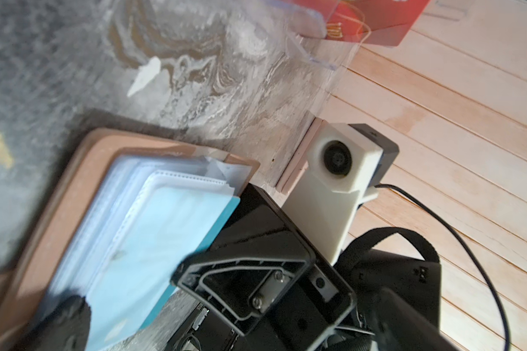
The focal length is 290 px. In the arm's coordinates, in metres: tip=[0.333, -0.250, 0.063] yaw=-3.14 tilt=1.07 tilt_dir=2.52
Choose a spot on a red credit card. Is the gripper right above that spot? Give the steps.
Red credit card: pixel (376, 13)
Where the gripper would land: (140, 240)
Error right in the image ≈ 0.111 m
Error up in the image ≈ 0.037 m
Image right, in the arm's axes = (cos(yaw), sin(yaw)) = (cos(-3.14), sin(-3.14)) = (-1.000, -0.002)
Image up, in the arm's axes = (-sin(yaw), cos(yaw)) = (0.002, -1.000)
Move = error right × image right + error up × image up = 0.111 × (-1.000, -0.002) + 0.037 × (0.002, -1.000) = (-0.111, -0.037) m
New position = tip + move = (0.333, -0.250) + (-0.111, -0.037) = (0.222, -0.287) m
Distance to move = √((-0.111)² + (-0.037)²) = 0.117 m
Lined up (within 0.02 m)? 0.117 ≥ 0.02, so no
